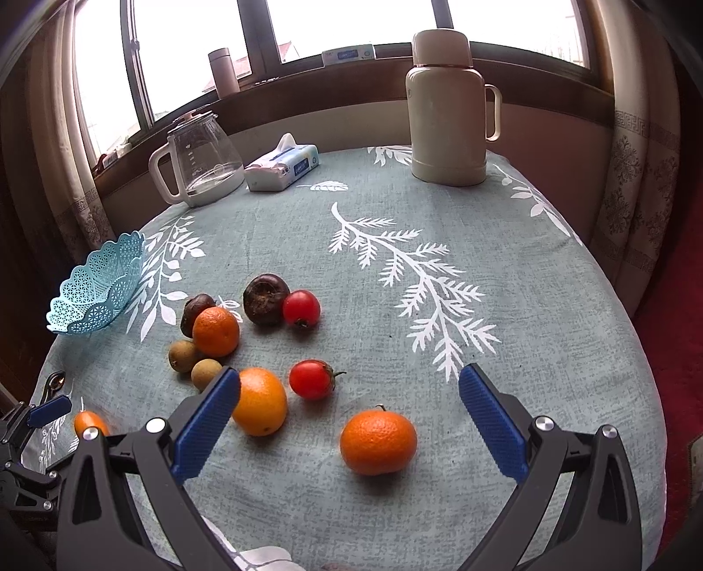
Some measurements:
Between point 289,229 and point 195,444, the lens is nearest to point 195,444.
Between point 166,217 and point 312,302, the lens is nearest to point 312,302.
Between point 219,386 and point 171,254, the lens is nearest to point 219,386.
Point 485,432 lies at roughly 8.2 cm from the camera.
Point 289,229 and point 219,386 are 26.2 cm apart.
